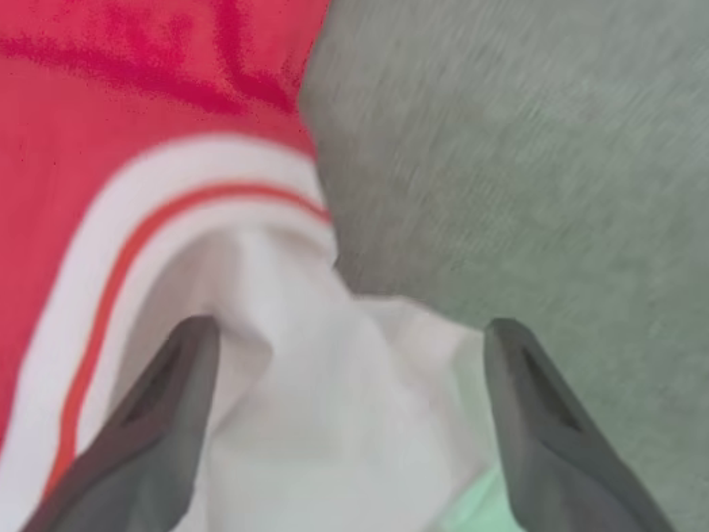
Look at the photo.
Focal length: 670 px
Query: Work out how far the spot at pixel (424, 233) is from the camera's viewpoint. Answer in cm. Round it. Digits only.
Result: 14
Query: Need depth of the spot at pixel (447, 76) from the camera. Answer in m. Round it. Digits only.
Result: 0.13
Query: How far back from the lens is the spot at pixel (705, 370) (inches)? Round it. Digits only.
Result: 5
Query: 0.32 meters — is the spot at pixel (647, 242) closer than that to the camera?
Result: Yes
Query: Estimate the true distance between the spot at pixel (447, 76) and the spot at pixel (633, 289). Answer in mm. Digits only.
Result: 57
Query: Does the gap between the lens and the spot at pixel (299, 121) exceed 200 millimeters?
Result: No
